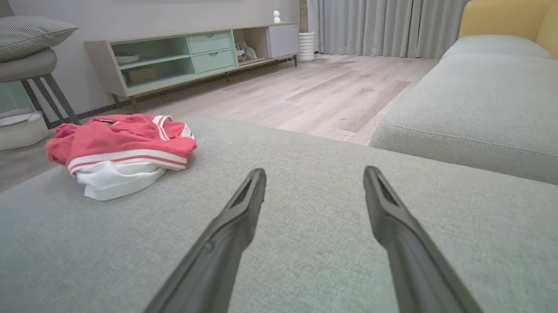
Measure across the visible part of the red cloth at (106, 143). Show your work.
Physical size ≈ 18.9 cm
Edges: (45, 146), (193, 140)
Size in the image = sqrt((193 - 45)^2 + (146 - 140)^2) = 148 px
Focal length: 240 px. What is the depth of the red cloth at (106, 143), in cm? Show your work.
Depth = focal length * physical size / size in the image = 240 * 18.9 / 148 = 30.6 cm
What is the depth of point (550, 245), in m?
0.189
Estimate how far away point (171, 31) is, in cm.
207.6
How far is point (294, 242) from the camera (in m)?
0.205
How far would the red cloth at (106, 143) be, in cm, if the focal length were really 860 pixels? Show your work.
Depth = focal length * physical size / size in the image = 860 * 18.9 / 148 = 109.8 cm
